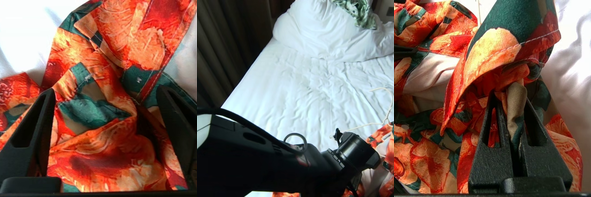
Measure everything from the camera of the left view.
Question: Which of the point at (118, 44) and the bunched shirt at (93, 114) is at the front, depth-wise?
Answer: the bunched shirt at (93, 114)

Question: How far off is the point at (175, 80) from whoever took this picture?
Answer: around 14.4 centimetres

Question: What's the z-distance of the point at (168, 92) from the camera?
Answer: around 11.6 centimetres

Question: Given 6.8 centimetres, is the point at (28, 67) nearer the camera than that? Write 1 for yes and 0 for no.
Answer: 0

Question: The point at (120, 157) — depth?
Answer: around 11.8 centimetres

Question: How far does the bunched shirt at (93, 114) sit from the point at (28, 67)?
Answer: around 8.3 centimetres

